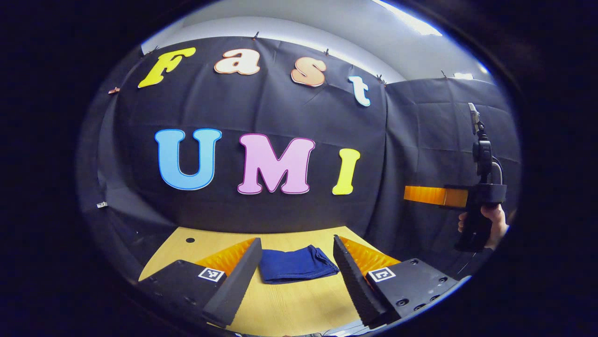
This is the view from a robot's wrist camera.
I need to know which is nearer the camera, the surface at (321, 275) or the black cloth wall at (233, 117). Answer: surface at (321, 275)
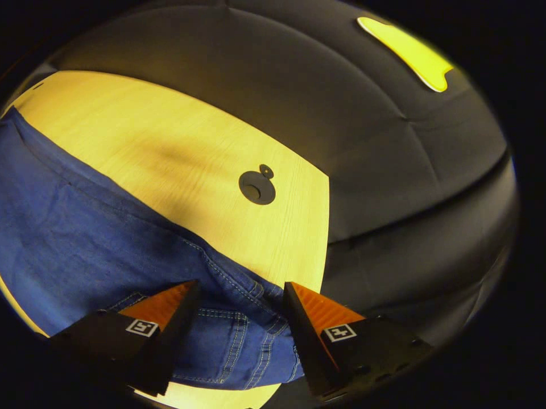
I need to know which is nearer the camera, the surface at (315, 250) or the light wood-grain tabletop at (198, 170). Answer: light wood-grain tabletop at (198, 170)
